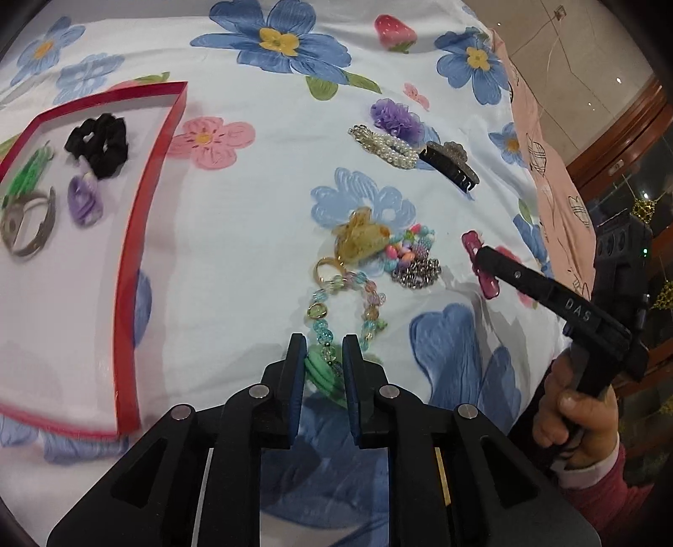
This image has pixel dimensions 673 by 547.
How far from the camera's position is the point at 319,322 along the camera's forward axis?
15.5 cm

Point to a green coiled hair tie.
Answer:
[321, 372]

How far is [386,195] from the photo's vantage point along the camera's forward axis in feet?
0.775

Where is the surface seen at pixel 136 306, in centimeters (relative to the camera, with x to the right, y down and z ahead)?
(-10.4, 1.7, 11.6)

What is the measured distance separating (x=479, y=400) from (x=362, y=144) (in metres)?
0.280

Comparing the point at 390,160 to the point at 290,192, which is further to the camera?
the point at 390,160

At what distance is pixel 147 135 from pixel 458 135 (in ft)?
1.969

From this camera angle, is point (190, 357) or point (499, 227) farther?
point (499, 227)

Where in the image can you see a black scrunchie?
[98, 145]

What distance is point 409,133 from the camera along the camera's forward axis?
31.1cm

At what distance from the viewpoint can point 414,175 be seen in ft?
0.899

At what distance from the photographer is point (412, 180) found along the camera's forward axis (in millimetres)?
266

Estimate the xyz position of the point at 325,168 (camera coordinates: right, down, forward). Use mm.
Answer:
(1, -98, 220)

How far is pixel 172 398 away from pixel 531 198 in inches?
29.00

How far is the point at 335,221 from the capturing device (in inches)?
7.89

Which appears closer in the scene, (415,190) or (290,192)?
(290,192)

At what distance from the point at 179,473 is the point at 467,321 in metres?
0.208

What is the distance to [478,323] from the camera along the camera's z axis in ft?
0.657

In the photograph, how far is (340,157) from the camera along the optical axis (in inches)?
9.28

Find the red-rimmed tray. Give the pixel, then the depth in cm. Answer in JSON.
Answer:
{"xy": [125, 269], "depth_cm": 10.3}

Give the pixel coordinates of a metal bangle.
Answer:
(27, 229)
